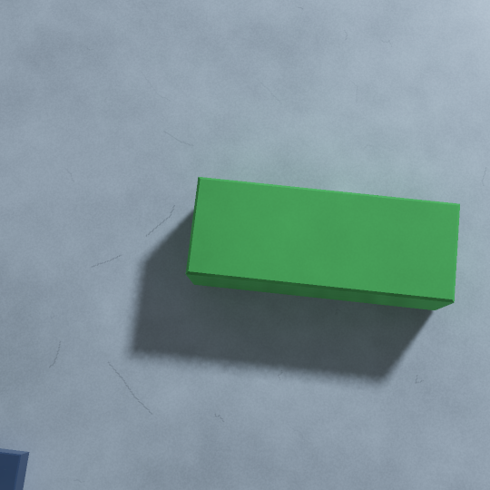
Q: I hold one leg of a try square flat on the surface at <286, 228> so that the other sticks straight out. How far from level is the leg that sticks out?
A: About 90 degrees
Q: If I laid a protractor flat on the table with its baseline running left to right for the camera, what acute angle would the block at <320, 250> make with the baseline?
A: About 6 degrees
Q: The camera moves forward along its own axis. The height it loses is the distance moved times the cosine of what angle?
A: About 11 degrees
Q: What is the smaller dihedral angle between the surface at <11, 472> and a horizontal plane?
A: About 1 degree
